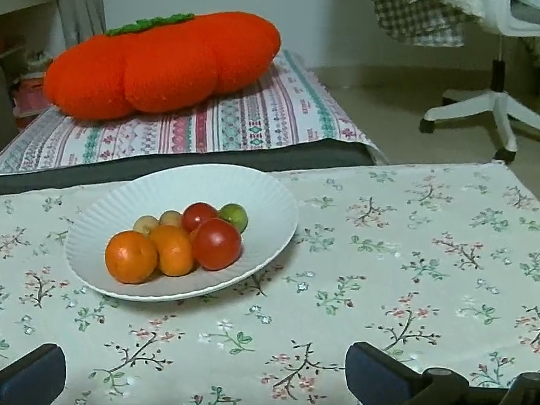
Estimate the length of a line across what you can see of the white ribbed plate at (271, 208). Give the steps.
True size ≈ 20.8 cm
Edge pixels: (66, 259), (297, 205)
Apparent size = sqrt((297 - 66)^2 + (259 - 205)^2) = 237 px
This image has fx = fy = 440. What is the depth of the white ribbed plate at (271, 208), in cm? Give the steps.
Distance = focal length * true size / apparent size = 440 * 20.8 / 237 = 38.6 cm
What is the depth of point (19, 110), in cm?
171.0
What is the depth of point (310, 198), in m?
0.472
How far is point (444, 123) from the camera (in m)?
1.384
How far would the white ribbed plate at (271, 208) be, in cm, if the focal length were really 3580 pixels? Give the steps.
Distance = focal length * true size / apparent size = 3580 * 20.8 / 237 = 314.2 cm
